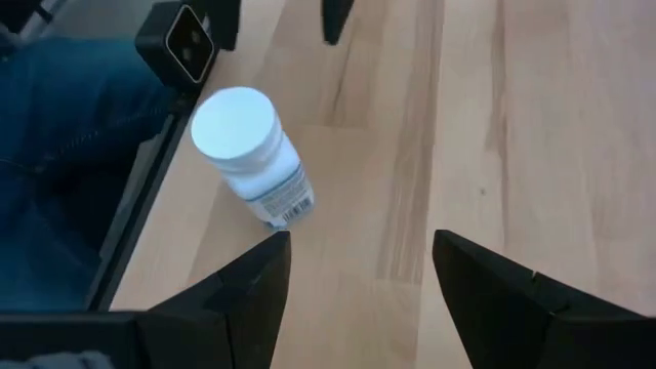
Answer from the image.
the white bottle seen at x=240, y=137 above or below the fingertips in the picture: above
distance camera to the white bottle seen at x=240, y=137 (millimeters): 144
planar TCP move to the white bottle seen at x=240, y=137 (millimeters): left: 49 and up: 25
